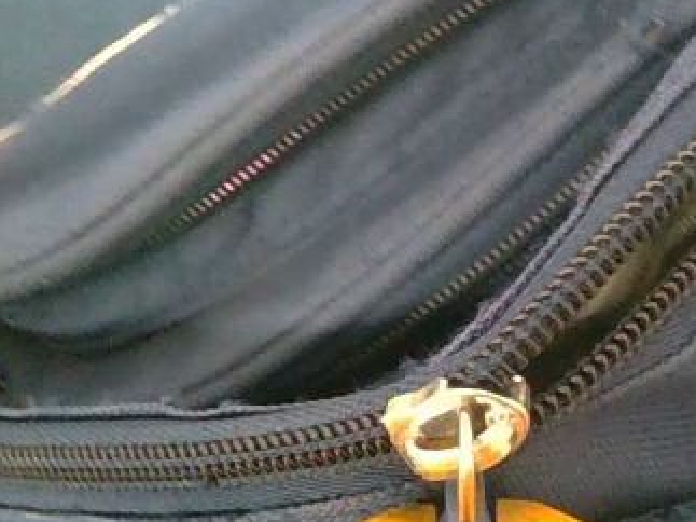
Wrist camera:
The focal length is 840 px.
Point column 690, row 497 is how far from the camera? 0.104 meters
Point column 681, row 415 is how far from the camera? 0.102 meters
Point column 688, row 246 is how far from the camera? 0.096 meters
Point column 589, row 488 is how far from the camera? 0.101 meters
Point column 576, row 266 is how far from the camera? 0.088 meters
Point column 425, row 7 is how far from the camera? 0.147 meters
